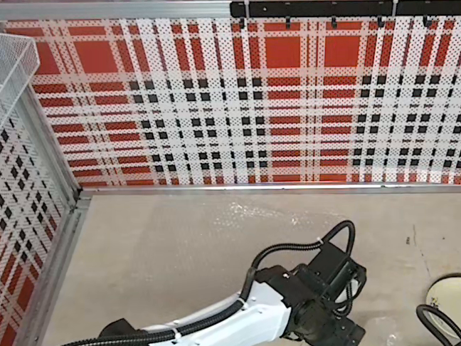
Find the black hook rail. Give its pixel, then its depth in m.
(334, 8), 0.893 m
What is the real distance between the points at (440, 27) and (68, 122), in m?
0.787
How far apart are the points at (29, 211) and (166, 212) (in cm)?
28.1
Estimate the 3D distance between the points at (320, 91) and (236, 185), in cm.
32.9
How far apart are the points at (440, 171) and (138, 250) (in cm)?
73.1
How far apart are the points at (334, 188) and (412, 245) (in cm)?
28.5
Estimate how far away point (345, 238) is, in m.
1.144
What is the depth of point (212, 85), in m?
1.069
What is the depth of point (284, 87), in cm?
108.1
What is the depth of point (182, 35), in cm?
98.0
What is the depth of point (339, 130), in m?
1.173
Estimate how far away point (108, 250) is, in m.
1.125
